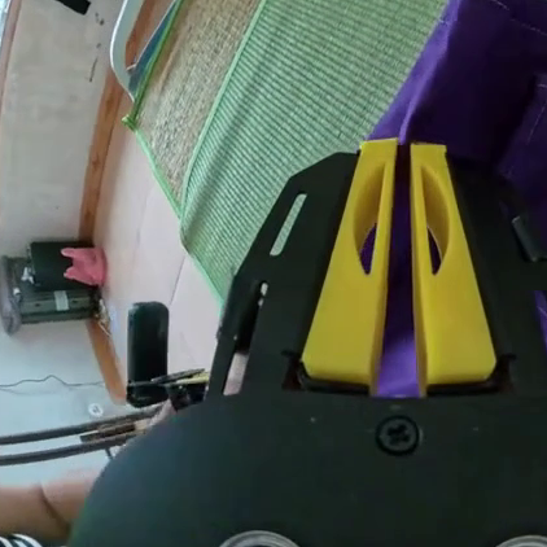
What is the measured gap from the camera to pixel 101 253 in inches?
161.60

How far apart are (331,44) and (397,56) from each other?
113 millimetres

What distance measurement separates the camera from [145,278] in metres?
3.08

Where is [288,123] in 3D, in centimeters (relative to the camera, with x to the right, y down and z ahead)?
(1.4, -20.0, 47.9)

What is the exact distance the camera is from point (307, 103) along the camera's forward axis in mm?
450

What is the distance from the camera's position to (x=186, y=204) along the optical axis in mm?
702

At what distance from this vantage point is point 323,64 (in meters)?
0.43

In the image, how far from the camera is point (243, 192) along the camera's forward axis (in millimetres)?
564

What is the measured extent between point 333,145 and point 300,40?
0.18 m

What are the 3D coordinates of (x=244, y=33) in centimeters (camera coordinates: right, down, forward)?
(-7.6, -40.0, 55.5)

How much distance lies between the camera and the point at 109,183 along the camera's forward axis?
375.1cm

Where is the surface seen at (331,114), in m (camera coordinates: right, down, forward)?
(0.065, -0.193, 0.421)

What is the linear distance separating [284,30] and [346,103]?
19.3 centimetres

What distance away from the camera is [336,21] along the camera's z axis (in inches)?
15.92

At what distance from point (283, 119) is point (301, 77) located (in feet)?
0.21

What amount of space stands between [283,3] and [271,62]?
10.5 cm

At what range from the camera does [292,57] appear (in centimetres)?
46.9
